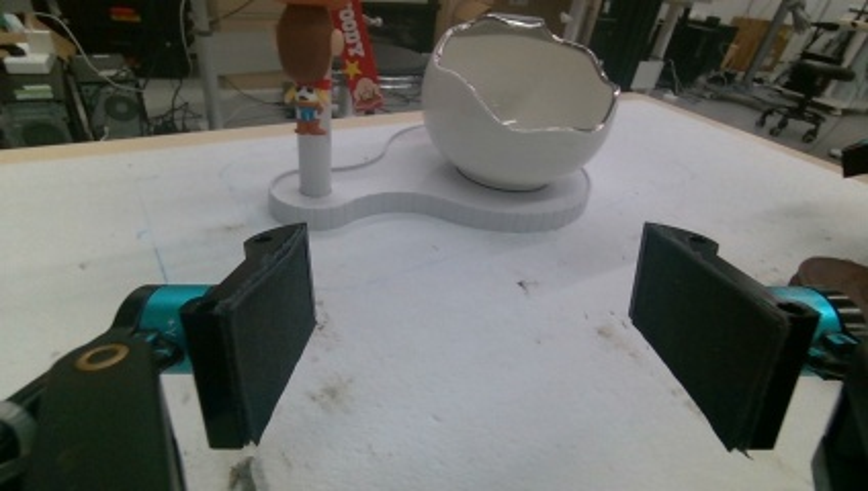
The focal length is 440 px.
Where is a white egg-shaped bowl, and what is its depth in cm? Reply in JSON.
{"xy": [518, 95], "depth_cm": 36.4}
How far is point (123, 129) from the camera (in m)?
1.37
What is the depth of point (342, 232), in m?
0.28
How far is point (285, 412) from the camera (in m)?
0.17
